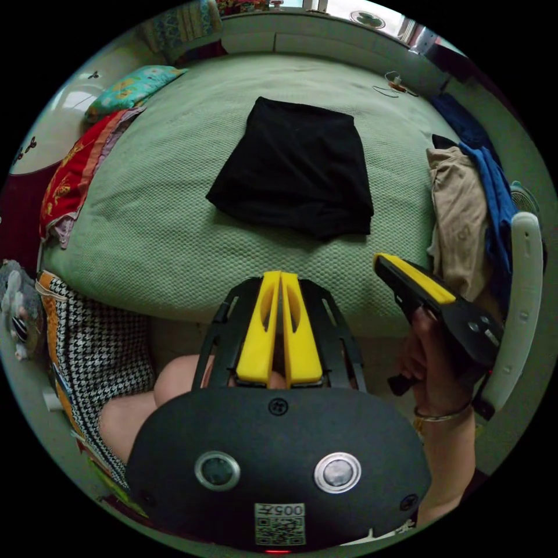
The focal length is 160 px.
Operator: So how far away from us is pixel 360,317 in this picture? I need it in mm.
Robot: 280
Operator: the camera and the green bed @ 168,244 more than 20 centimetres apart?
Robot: Yes
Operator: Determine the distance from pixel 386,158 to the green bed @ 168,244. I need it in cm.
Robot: 52.9
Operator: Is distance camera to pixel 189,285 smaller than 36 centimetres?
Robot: Yes
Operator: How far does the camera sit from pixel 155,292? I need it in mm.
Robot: 273
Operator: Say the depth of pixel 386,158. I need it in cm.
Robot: 27.7
